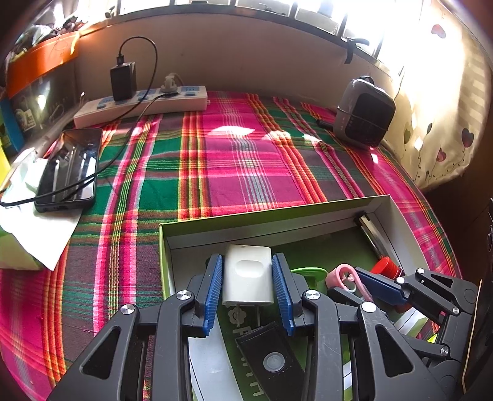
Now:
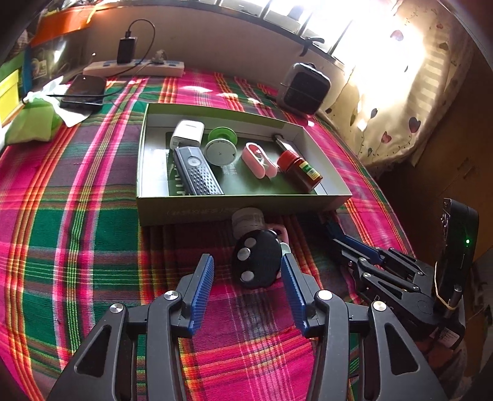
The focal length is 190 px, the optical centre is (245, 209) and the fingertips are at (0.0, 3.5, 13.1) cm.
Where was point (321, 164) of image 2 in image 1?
[408, 251]
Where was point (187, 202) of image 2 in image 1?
out of view
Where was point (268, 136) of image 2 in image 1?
[349, 218]
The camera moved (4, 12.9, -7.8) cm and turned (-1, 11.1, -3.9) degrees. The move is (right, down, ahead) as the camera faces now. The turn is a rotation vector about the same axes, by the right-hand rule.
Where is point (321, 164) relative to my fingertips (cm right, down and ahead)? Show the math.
Same point in image 1: (408, 251)
Lens distortion: too large to triangulate
Estimated depth ≈ 26.5 cm
Right of the camera ≈ 11.4 cm
Down from the camera ≈ -6.8 cm
From the fingertips = (right, down, depth) − fingertips = (11.4, -6.8, 26.5) − (0.0, 3.5, 13.1) = (11.4, -10.3, 13.4) cm
Between the fingers? no
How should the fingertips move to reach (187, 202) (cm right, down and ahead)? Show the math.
Same point in image 1: out of view, so can't triangulate
Estimated depth ≈ 12.8 cm
Right of the camera ≈ -4.1 cm
Down from the camera ≈ -0.5 cm
From the fingertips = (right, down, depth) − fingertips = (-4.1, -0.5, 12.8) − (0.0, 3.5, 13.1) = (-4.1, -4.0, -0.3) cm
Between the fingers? no
